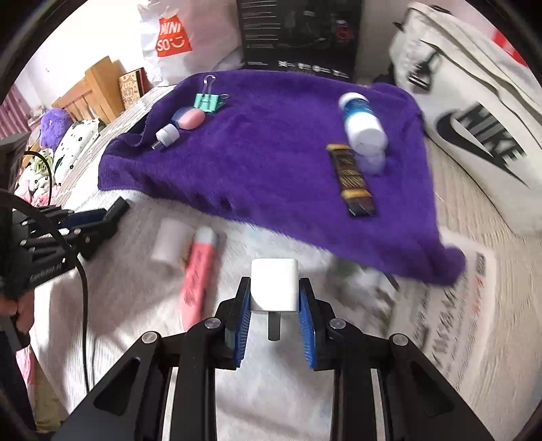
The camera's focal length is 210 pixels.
Question: Rotate this image 180 degrees: would the brown tube at (354, 192) then appear higher than the white charger block at (273, 277)?
Answer: no

Question: Scanning the photo from top to bottom, which of the white charger block at (273, 277) or the brown tube at (354, 192) would you reach first?
Answer: the brown tube

